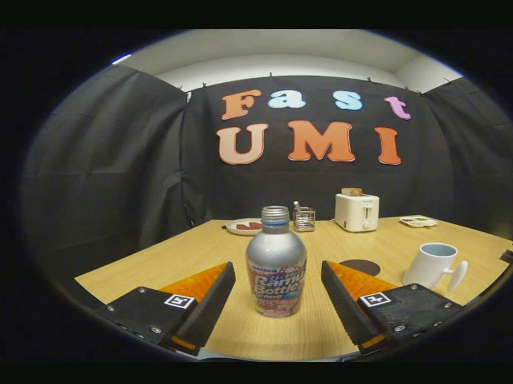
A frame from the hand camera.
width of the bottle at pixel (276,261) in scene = 2.7 inches
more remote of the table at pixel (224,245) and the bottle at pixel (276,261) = the table
